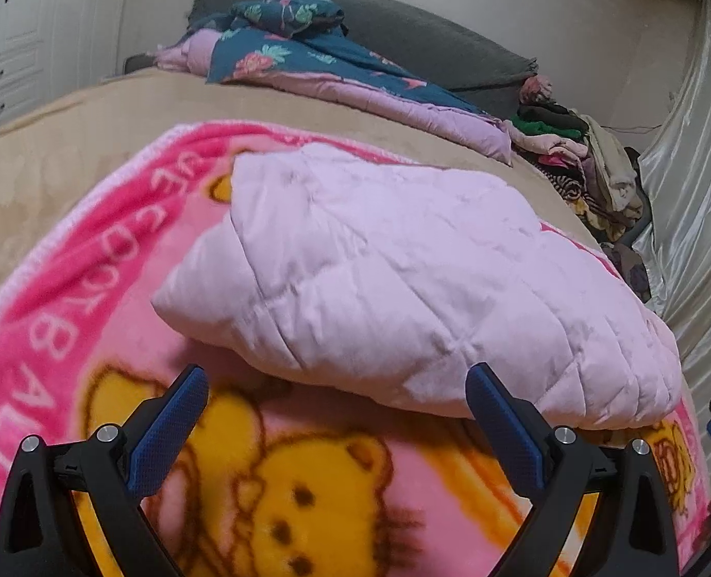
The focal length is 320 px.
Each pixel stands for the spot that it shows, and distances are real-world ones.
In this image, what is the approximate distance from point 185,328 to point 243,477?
0.295 ft

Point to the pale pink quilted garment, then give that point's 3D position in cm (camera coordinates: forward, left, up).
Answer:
(387, 283), at (16.0, -1.6, 0.3)

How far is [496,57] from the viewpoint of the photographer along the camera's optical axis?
1400 mm

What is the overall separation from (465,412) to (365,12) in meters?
1.949

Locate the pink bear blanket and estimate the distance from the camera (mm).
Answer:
(284, 509), 140 mm

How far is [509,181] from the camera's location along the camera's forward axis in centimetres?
87.4

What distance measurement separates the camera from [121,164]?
13.38 inches

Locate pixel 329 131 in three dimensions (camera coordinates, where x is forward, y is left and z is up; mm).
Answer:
(685, 56, 373)

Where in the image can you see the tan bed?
(27, 170)

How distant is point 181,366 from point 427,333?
152mm

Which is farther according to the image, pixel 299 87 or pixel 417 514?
pixel 299 87

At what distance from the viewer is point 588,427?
17.6 centimetres

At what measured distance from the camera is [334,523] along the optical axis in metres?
0.142

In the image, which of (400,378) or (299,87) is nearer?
(400,378)

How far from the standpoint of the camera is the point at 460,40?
1.367 m

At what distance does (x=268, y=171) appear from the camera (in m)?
0.188

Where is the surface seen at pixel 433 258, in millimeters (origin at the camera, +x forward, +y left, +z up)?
(176, -44, 17)

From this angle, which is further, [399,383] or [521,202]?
[521,202]

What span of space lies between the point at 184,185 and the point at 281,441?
29.8 cm

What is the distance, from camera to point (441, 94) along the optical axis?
1054mm
